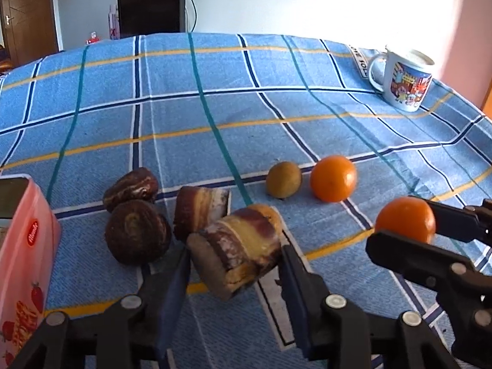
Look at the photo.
To bring the cut brown-purple fruit @ (x=237, y=249) horizontally closer to the dark brown fruit @ (x=137, y=232), is moving it rightward in the image the wrong way?
Options: yes | no
yes
Which side of the dark brown fruit @ (x=137, y=232) is the inner side, facing the orange @ (x=335, y=174), in the image, right or left?
Options: right | left
right
Suppose you skip the orange @ (x=335, y=174) except when it is nearer the camera than the cut brown-purple fruit @ (x=237, y=249). Do you skip the orange @ (x=335, y=174)?
Options: no | yes
yes
Would a stick that only spans the distance from the camera to the orange @ (x=335, y=174) be long enough to touch the cut brown-purple fruit @ (x=237, y=249) from the camera?
Options: no | yes
yes
Suppose you stand behind the camera facing the same way. Which shoulder, right or left, is the orange @ (x=335, y=174) closer to?
Options: left | right
right
